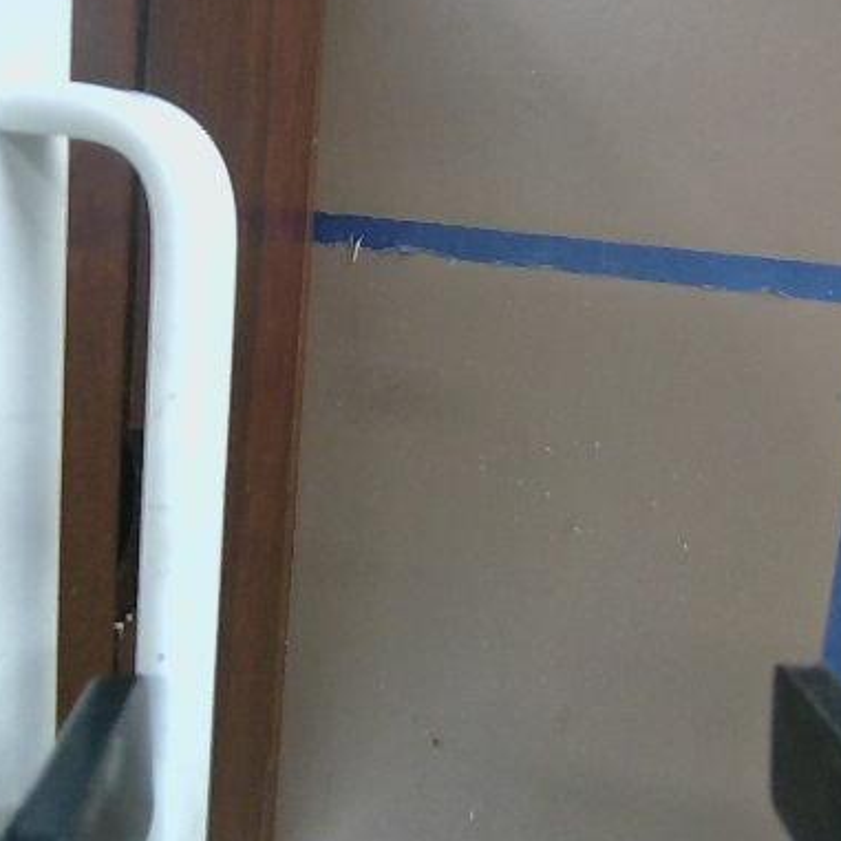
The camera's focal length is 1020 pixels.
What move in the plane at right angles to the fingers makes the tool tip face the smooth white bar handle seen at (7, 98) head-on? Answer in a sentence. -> You'd go 2.4 inches left and 3.6 inches up.
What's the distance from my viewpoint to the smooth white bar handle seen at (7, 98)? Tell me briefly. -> About 5.4 inches.
